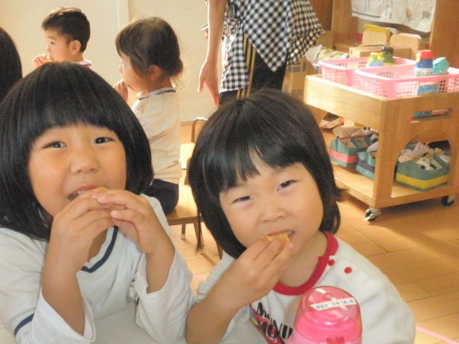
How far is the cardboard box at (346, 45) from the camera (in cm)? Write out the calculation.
Opposite edges: (333, 47), (357, 45)
Physical size ≈ 19.2 cm
Size in pixels = √((357 − 333)² + (47 − 45)²) = 24 px
Focal length ≈ 510 px
Depth = focal length × physical size / size in pixels = 510 × 19.2 / 24 = 408.0 cm
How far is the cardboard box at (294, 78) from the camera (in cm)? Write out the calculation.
Opposite edges: (304, 57), (296, 97)
Physical size ≈ 31.3 cm
Size in pixels = √((304 − 296)² + (97 − 57)²) = 41 px
Depth = focal length × physical size / size in pixels = 510 × 31.3 / 41 = 389.3 cm
